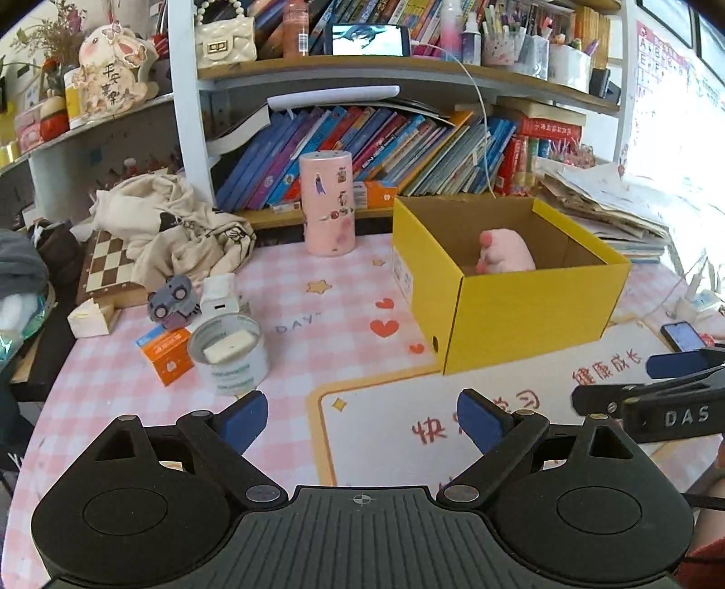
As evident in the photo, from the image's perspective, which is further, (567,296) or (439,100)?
(439,100)

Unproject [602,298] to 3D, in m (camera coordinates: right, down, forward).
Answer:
(0.281, -0.018, 0.328)

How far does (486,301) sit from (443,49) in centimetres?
52.9

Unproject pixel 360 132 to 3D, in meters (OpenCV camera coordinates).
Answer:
(-0.008, -0.350, 0.592)

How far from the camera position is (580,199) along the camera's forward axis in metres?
0.51

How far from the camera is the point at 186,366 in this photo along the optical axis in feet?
1.13

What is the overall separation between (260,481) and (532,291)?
0.30m

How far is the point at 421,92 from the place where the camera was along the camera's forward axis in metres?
0.66

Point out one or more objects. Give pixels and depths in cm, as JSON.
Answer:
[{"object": "yellow cardboard box", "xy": [535, 313], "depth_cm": 31.4}, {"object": "round tin", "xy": [231, 358], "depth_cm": 30.7}, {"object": "tall pink canister", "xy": [327, 202], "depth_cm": 49.7}, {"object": "grey toy car", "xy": [175, 301], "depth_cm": 32.5}, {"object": "white charger block", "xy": [220, 295], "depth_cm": 35.1}, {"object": "pink plush toy", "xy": [508, 254], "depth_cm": 42.9}]

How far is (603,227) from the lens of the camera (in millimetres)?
540

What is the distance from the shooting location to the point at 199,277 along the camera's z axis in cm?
48.7

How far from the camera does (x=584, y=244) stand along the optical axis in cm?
38.0

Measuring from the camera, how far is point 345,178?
490 mm

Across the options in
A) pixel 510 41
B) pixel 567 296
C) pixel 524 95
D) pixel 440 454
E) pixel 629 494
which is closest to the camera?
pixel 629 494

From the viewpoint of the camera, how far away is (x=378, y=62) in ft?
1.52

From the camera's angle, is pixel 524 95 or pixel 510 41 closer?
pixel 510 41

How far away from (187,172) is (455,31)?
55.2 centimetres

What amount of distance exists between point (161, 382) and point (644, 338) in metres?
0.64
